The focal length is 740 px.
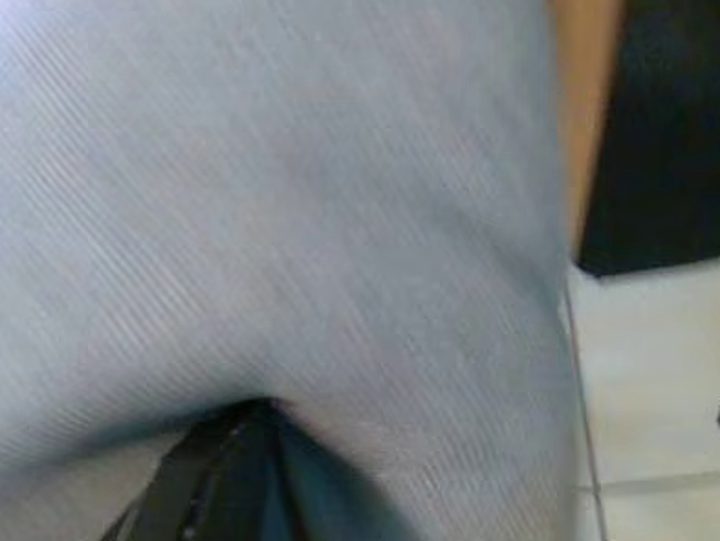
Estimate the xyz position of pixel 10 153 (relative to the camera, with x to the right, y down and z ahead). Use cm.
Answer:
(-4.7, -1.6, 10.7)

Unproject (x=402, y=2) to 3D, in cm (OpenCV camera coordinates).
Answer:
(0.6, -3.8, 10.9)

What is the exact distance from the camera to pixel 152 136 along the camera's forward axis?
0.10 m

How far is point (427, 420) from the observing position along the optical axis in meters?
0.10

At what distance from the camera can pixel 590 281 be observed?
2.153 ft

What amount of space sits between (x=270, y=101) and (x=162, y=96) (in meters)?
0.01

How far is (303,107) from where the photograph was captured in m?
0.10

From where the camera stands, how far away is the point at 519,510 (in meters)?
0.12

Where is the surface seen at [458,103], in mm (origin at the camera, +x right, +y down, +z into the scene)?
(14, -24, 108)

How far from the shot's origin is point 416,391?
100 millimetres

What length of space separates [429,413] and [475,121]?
0.139 ft

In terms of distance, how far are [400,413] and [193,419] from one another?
0.091 feet

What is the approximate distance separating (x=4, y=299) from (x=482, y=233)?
6.7 centimetres

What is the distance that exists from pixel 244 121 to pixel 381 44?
0.02 metres

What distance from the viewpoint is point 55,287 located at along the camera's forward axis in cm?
9.7

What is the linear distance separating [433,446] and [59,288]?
5.2 centimetres

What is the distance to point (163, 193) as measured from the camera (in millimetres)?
98

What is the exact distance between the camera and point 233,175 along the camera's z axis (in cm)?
9.9
